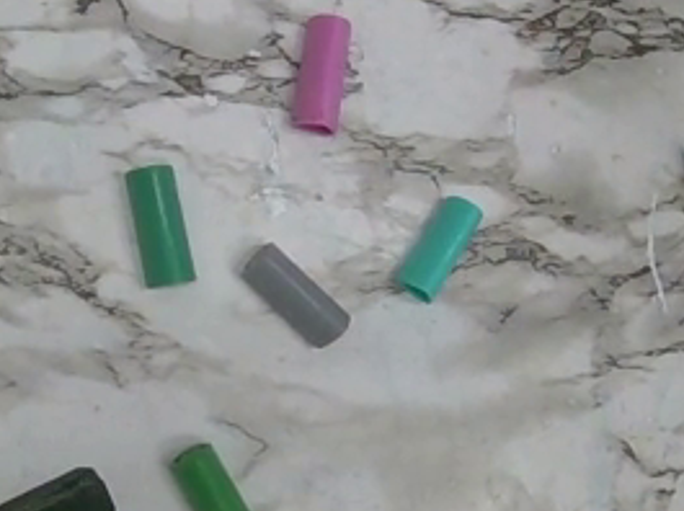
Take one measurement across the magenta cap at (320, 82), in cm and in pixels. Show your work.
Real size: about 3.2 cm
Edges: (313, 131), (330, 16)
Size in pixels = sqrt((330 - 313)^2 + (131 - 16)^2) = 116 px
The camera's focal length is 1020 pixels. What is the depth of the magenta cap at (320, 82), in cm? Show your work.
Distance = focal length * real size / size in pixels = 1020 * 3.2 / 116 = 28.1 cm
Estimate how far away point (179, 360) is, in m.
0.267
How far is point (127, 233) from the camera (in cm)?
25.9
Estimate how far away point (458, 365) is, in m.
0.302
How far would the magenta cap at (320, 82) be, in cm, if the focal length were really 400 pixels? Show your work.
Distance = focal length * real size / size in pixels = 400 * 3.2 / 116 = 11.0 cm
